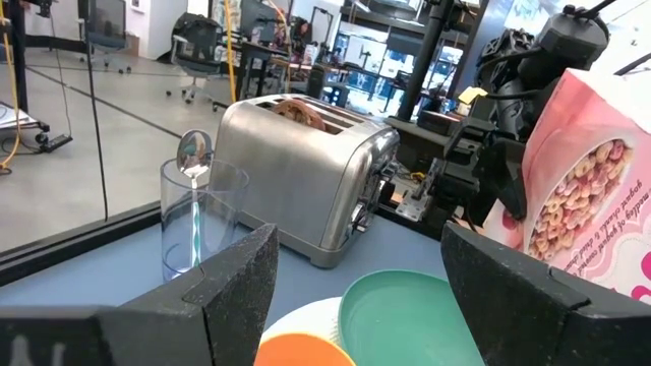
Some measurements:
If the robot was trying to centre the cup, did its aim overshoot to the left?
Answer:
no
Which of the image's two halves, right or left, should you print if you want the part of the pink cereal box located at (584, 230) out of the print?
Answer:
left
If this photo were cut into a left photo and a right photo, which one, left or right, would the pink cereal box located at (584, 230) mostly be missing from?
Answer:
left
